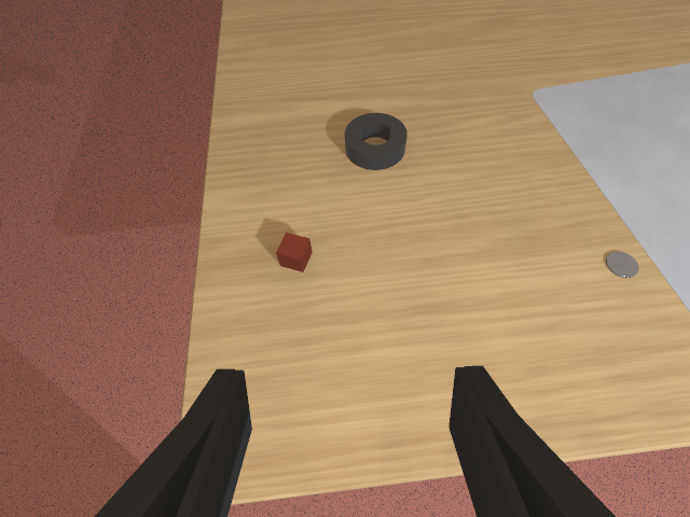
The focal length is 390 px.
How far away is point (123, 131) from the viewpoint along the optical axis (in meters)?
1.428

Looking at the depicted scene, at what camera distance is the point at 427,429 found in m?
0.266

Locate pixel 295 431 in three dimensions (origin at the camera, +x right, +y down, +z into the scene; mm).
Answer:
(-33, 118, 268)

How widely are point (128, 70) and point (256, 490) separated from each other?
1.854 m

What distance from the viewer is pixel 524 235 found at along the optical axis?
0.345 m

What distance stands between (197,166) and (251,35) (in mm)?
882

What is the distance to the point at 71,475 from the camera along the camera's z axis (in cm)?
85.4

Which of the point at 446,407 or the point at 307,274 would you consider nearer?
the point at 446,407

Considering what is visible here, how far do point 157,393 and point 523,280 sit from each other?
908 mm

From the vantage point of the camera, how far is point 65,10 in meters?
1.899

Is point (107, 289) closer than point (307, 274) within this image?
No

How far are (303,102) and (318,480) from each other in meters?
0.377

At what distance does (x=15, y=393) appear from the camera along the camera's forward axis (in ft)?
3.119

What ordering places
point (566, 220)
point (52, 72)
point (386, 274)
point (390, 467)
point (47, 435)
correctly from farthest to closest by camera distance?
point (52, 72)
point (47, 435)
point (566, 220)
point (386, 274)
point (390, 467)

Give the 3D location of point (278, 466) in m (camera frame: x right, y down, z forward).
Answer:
(-0.043, 0.137, 0.258)

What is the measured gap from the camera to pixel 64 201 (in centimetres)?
126.3

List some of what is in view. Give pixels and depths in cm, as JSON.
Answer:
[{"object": "cube", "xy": [294, 252], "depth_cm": 31.8}, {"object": "coin", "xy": [622, 264], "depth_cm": 32.4}]

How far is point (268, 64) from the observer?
0.489 metres
